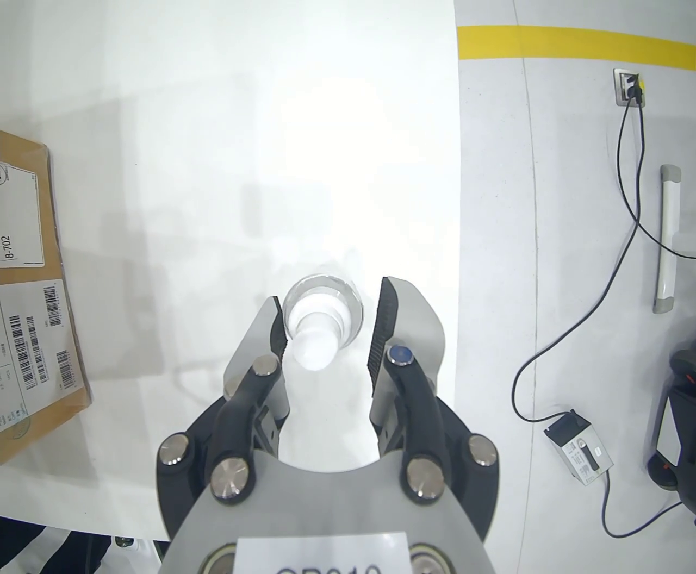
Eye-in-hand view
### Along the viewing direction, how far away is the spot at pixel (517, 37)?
26.8 inches.

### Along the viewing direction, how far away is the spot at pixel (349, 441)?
9.6 inches.

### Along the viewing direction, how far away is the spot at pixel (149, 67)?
7.3 inches.

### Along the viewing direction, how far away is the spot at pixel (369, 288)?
8.6 inches.

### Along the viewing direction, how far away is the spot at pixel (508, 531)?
37.0 inches.

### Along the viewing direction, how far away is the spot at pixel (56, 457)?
9.9 inches.

